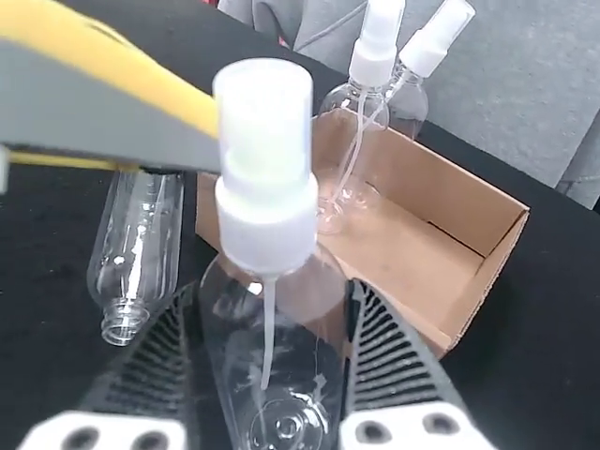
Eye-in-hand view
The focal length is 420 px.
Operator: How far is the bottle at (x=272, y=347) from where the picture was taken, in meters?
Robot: ~0.113 meters
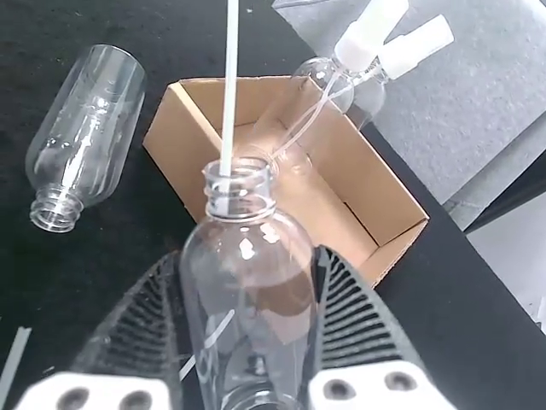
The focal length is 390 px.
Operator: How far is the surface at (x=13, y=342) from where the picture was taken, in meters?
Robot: ~0.155 meters
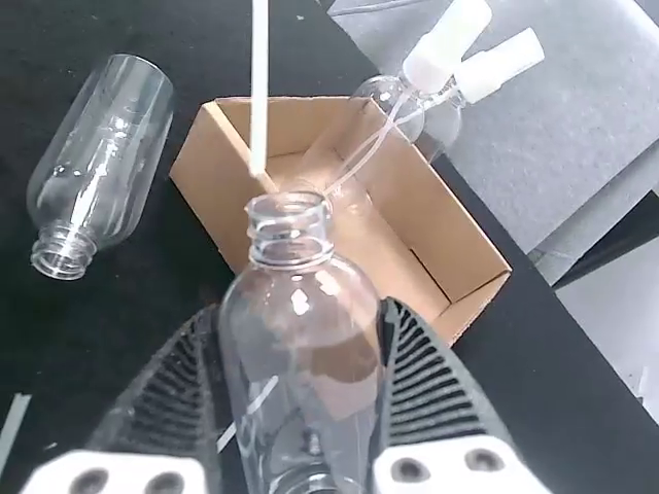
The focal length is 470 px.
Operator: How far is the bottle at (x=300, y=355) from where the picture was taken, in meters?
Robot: ~0.105 meters
